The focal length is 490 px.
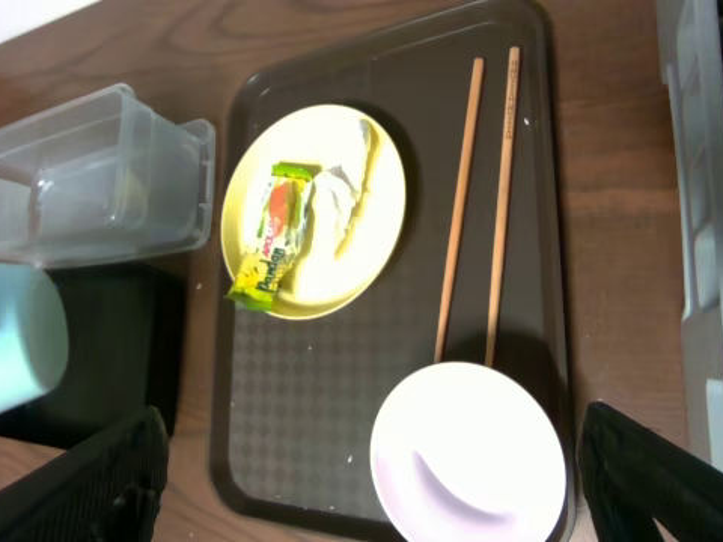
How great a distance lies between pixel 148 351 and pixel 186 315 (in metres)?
0.051

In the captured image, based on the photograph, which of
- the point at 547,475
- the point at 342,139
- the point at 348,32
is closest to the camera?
the point at 547,475

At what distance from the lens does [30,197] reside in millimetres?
628

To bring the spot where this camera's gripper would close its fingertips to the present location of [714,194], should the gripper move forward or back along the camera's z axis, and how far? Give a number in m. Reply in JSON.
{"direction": "forward", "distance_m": 0.115}

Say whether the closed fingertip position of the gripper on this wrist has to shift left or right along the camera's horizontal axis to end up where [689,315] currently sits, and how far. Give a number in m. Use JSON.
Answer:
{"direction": "right", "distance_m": 0.180}

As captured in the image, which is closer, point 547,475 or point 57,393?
point 547,475

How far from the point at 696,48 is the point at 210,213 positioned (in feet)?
1.340

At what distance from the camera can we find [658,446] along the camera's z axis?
0.243 feet

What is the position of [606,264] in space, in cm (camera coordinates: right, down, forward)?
(15.9, -0.4, 31.6)

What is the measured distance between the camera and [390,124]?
15.99 inches

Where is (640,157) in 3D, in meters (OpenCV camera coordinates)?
(0.183, -0.074, 0.317)

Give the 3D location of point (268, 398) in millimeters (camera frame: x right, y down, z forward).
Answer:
(-80, 110, 422)

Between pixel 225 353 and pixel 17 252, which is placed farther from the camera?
pixel 17 252

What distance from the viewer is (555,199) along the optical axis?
332mm

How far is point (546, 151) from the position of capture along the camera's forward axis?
0.338m

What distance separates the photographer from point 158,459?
94 mm

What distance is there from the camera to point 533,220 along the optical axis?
13.34 inches

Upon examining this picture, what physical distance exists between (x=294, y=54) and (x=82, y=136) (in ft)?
0.809

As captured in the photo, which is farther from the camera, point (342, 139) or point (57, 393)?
point (57, 393)

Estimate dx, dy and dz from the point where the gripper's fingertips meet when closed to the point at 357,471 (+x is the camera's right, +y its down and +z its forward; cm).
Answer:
(-0.3, 11.9, 27.7)

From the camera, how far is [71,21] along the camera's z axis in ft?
2.263

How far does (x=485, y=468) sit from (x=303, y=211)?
244 millimetres

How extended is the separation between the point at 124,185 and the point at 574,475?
403 mm

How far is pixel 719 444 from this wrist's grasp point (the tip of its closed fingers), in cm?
20.7

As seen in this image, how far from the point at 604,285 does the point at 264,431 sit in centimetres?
29.2

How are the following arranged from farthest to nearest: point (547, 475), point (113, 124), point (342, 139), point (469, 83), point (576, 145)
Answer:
point (113, 124)
point (342, 139)
point (469, 83)
point (576, 145)
point (547, 475)

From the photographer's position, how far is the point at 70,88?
0.663 metres
